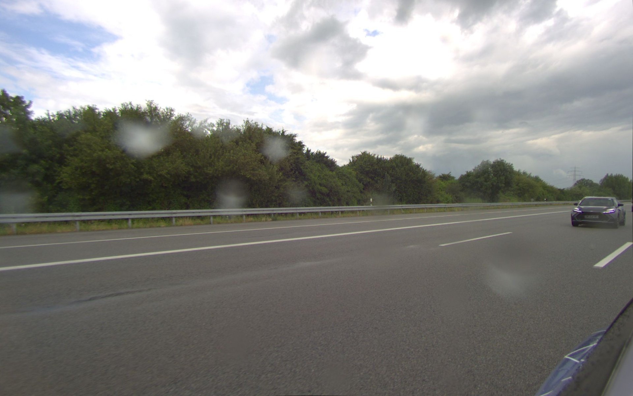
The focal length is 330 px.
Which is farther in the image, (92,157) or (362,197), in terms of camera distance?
(362,197)

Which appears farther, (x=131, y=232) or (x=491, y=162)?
(x=491, y=162)

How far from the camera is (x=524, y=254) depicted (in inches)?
323

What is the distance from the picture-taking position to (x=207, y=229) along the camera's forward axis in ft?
47.2

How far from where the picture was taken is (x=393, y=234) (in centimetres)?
1226

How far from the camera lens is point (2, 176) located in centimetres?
2052

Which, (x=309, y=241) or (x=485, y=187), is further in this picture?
(x=485, y=187)

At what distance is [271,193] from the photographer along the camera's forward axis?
30448mm

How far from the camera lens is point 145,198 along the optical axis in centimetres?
2430

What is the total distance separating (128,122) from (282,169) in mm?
14636

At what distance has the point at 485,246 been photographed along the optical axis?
9649 millimetres

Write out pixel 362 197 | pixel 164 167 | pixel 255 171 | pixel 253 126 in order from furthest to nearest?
pixel 362 197
pixel 253 126
pixel 255 171
pixel 164 167

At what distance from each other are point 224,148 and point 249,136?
4.62 meters

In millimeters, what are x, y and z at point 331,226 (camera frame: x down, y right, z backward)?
(1465, 897, -15660)

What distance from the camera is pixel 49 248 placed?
895 centimetres

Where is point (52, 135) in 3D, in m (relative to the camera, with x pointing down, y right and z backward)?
(-3.76, -17.33, -21.81)

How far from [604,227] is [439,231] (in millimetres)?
8578

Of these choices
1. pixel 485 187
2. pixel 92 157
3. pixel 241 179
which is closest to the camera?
pixel 92 157

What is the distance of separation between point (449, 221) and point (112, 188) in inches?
878

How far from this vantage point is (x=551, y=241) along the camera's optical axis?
10.6 meters

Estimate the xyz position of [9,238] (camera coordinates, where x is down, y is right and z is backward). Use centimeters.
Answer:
(144, -1036, -1119)

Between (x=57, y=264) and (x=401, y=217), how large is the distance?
18.5 metres

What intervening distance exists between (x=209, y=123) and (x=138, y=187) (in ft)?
24.5
